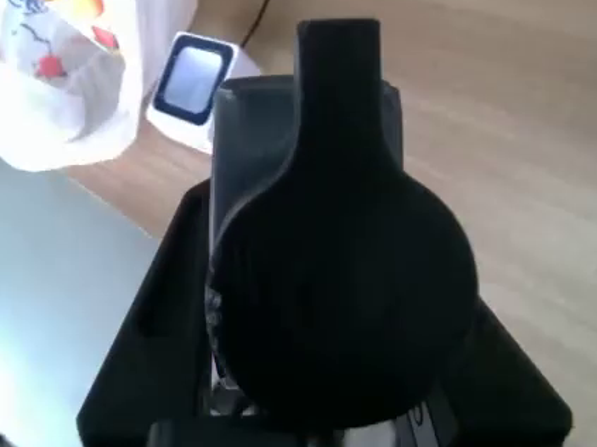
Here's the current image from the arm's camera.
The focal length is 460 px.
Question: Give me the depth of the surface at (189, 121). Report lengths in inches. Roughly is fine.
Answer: 19 inches.

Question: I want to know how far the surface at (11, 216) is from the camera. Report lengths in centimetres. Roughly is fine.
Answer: 171 centimetres.

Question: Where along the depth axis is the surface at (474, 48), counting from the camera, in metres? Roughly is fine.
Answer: 0.46 metres.

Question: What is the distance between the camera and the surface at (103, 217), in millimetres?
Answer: 1554 millimetres.

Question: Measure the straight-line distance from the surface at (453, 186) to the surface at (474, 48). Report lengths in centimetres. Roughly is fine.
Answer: 14 centimetres.

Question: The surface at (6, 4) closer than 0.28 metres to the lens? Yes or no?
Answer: No.

